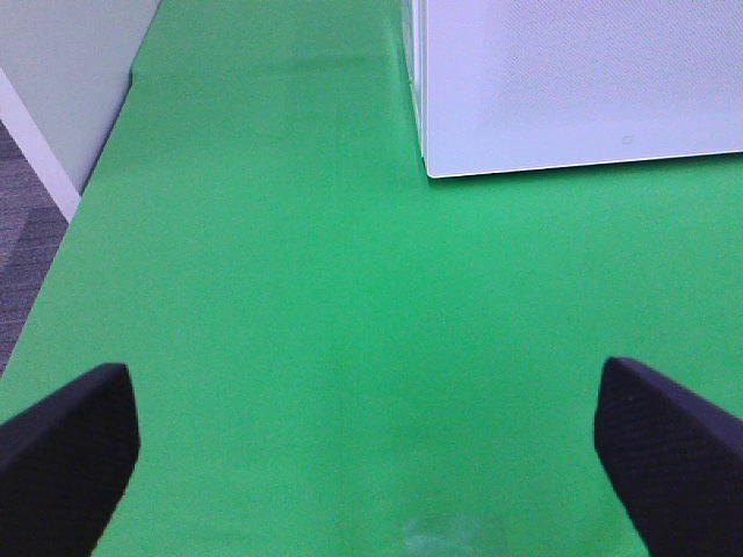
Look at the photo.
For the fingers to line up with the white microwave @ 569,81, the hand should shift 17.2 cm right.
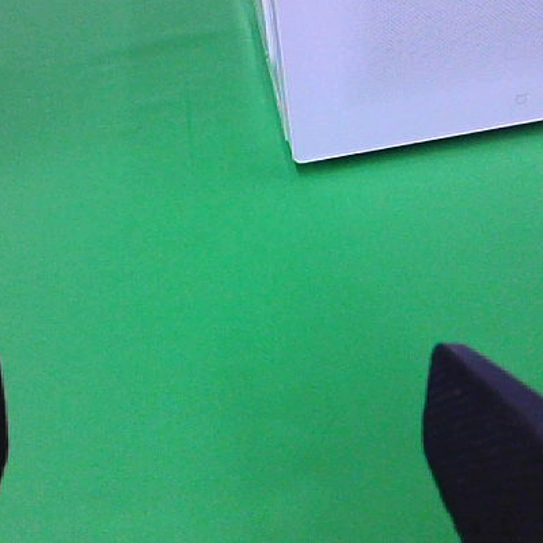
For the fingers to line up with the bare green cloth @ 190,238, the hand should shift 1.4 cm left.
